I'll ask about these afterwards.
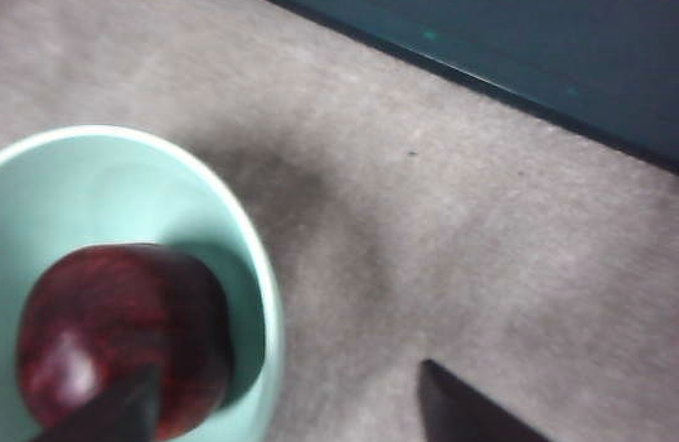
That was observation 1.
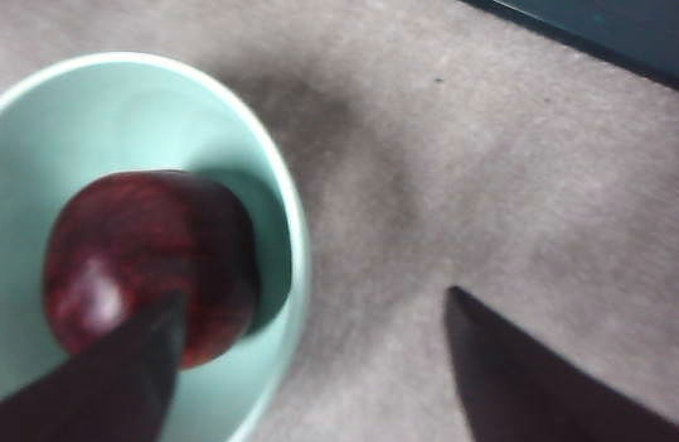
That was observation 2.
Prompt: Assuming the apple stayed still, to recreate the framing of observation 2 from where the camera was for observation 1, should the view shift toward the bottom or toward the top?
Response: toward the bottom

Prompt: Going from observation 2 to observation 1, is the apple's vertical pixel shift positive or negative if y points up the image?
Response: negative

